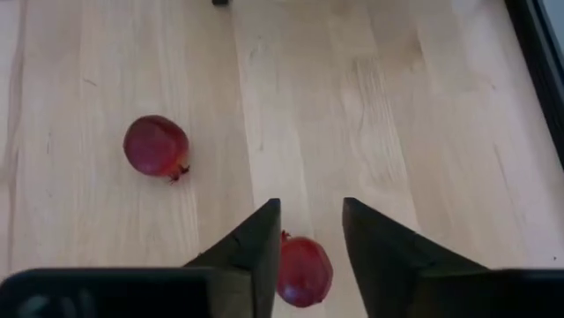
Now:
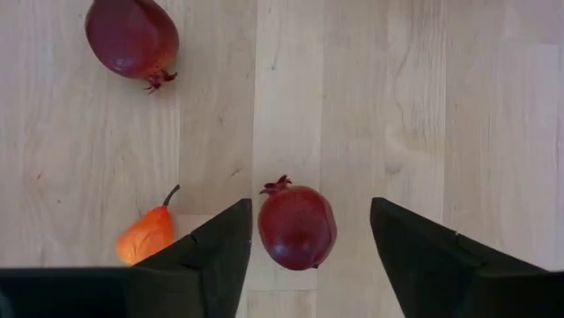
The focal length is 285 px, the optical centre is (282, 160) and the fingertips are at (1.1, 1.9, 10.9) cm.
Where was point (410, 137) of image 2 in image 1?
[379, 181]
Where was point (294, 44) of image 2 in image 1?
[274, 128]
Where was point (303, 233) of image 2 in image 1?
[305, 275]
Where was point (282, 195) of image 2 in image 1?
[284, 247]
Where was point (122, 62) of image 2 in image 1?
[150, 166]
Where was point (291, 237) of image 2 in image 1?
[296, 280]
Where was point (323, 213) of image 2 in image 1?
[319, 257]
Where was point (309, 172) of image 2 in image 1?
[303, 224]
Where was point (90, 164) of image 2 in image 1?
[128, 247]
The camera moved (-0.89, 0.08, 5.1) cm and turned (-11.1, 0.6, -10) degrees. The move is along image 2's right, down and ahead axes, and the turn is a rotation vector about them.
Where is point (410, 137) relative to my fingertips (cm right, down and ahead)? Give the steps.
Same point in image 1: (379, 181)
Lens distortion: small
Without the rotation = (379, 181) rotated by (11.1, -0.6, 10) degrees = (375, 142)
Parallax in x = 375 - 410 = -35 px
Pixels from centre = 375 - 282 = 93 px
Depth = (focal length × move right - pixels from centre × move ahead) / parallax = (285 × (-0.89) - 93 × 5.1) / (-35) = (-253.65 - 474.3) / (-35) = -727.95 / (-35) = 20.8 cm
Right of the camera = (x - centre x) × depth / focal length = (410 - 282) × 20.8 / 285 = 9.3 cm
Down from the camera = (y - centre y) × depth / focal length = (137 - 160) × 20.8 / 285 = -1.7 cm
From the fingertips = (right, down, depth) - fingertips = (9.3, -1.7, 20.8) - (1.1, 1.9, 10.9) = (8.2, -3.6, 9.9) cm
Between the fingers? no
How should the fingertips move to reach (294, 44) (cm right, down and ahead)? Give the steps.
Same point in image 1: (274, 128)
Lens distortion: small
Without the rotation = (274, 128) rotated by (11.1, -0.6, 10) degrees = (281, 69)
Parallax in y = 69 - 44 = 25 px
Pixels from centre = 69 - 160 = -91 px
Depth = (focal length × move down - pixels from centre × move ahead) / parallax = (285 × 0.08 - (-91) × 5.1) / 25 = (22.8 - (-464.1)) / 25 = 486.9 / 25 = 19.5 cm
Right of the camera = (x - centre x) × depth / focal length = (294 - 282) × 19.5 / 285 = 0.8 cm
Down from the camera = (y - centre y) × depth / focal length = (44 - 160) × 19.5 / 285 = -7.9 cm
From the fingertips = (right, down, depth) - fingertips = (0.8, -7.9, 19.5) - (1.1, 1.9, 10.9) = (-0.3, -9.8, 8.6) cm
Between the fingers? no
